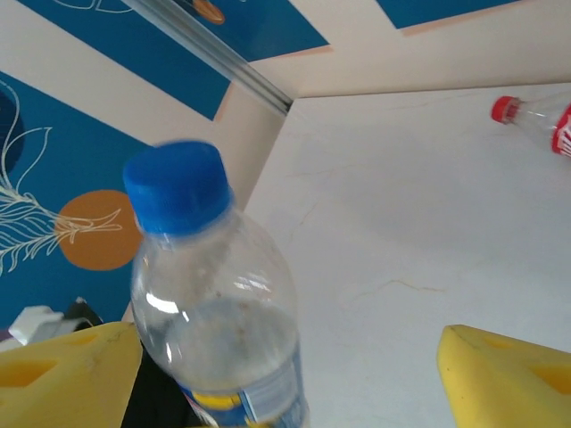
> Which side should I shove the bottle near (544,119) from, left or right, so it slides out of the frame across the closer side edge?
left
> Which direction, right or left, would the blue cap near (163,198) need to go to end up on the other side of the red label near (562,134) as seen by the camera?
right
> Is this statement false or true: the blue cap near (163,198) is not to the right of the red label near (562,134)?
true
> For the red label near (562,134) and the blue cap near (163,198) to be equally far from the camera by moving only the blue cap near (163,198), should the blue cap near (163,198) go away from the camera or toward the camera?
away from the camera
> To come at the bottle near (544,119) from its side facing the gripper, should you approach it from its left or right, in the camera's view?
left
